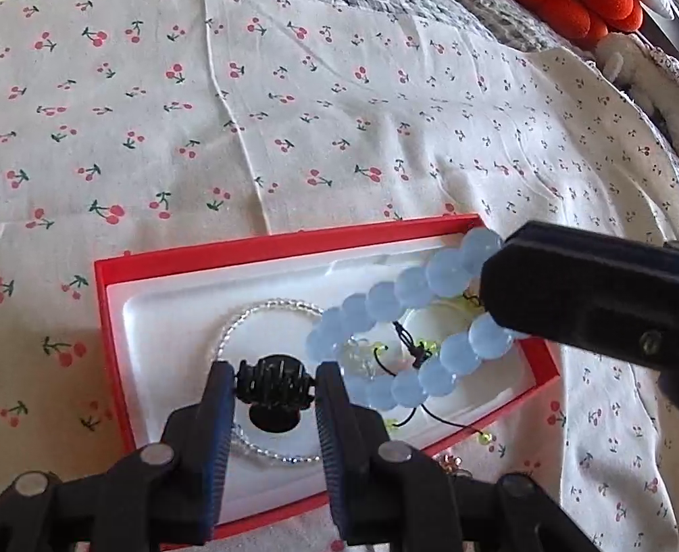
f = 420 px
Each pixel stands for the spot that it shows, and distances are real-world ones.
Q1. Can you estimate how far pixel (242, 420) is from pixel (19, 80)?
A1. 252 millimeters

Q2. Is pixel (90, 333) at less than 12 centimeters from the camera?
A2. no

